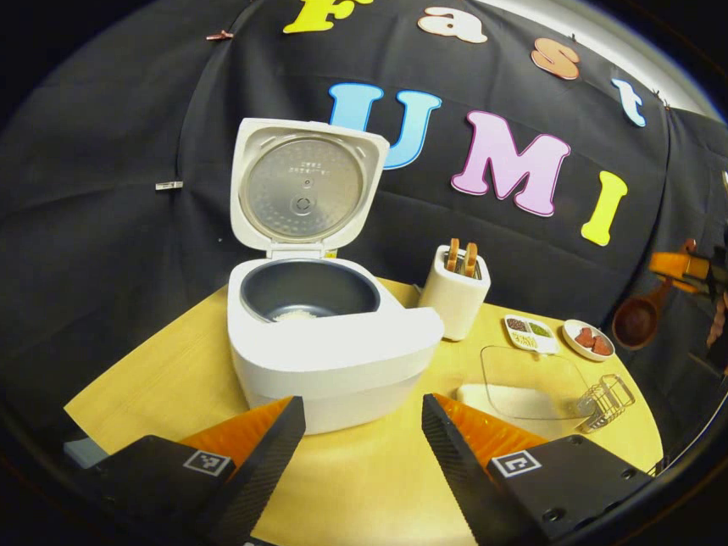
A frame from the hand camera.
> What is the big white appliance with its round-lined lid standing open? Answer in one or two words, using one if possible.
Cooker
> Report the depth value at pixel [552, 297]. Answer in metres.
0.711 m.
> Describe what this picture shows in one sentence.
A gripper with orange fingers faces a wooden table holding an open white rice cooker, a small white container, some dishes of food and a wire basket, in front of a black cloth backdrop decorated with colourful letters.
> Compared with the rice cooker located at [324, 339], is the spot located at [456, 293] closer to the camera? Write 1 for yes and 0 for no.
0
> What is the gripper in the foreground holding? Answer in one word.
Nothing
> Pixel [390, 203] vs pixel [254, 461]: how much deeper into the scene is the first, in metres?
0.660 m.
